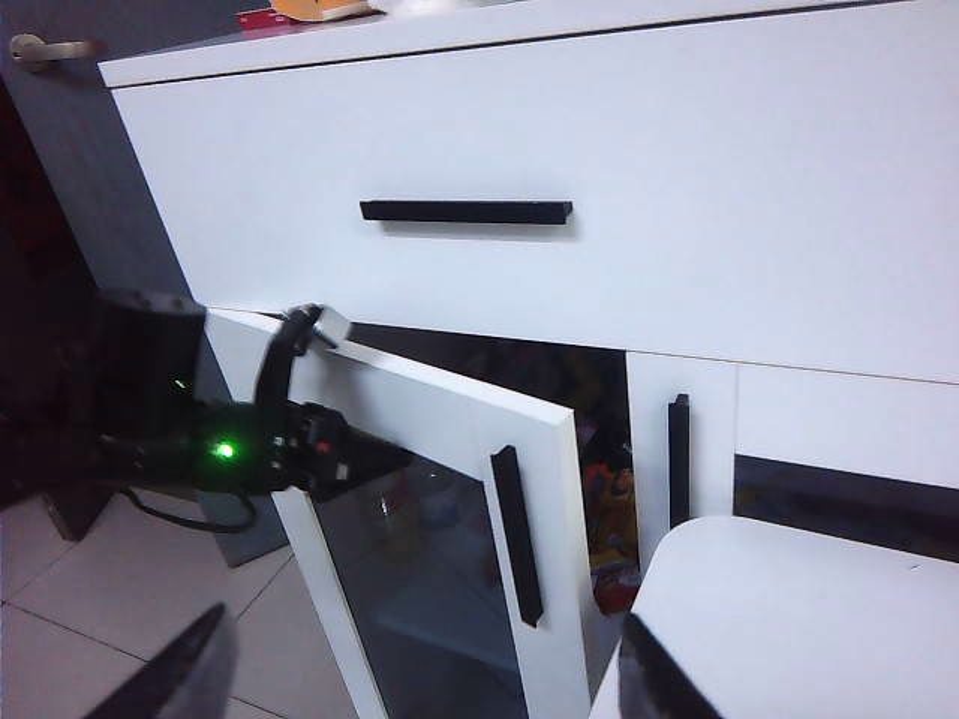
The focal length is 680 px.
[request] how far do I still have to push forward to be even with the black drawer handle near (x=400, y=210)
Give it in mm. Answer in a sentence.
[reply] The gripper's remaining advance to be level with the black drawer handle near (x=400, y=210) is 367mm.
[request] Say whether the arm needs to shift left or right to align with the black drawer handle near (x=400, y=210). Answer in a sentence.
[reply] To center on the black drawer handle near (x=400, y=210), the arm must translate left.
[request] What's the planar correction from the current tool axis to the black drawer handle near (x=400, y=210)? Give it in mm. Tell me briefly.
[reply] You'd move 56mm to the left and 70mm down.
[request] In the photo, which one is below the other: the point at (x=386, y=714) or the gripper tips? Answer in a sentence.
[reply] In the photo, the point at (x=386, y=714) is below the gripper tips.
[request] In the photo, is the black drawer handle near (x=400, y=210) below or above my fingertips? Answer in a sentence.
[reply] In the photo, the black drawer handle near (x=400, y=210) is above the fingertips.
